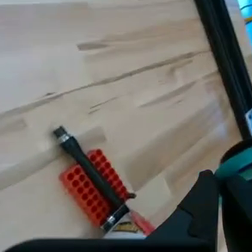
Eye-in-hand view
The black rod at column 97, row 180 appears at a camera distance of 0.28 m.
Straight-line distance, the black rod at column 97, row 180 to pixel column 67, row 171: 0.03 m.
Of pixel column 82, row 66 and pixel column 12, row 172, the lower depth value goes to pixel column 12, row 172.
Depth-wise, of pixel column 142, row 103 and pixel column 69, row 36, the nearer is pixel column 69, row 36.
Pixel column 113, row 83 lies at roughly 0.34 m from the camera.
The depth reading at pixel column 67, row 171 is 0.27 m.
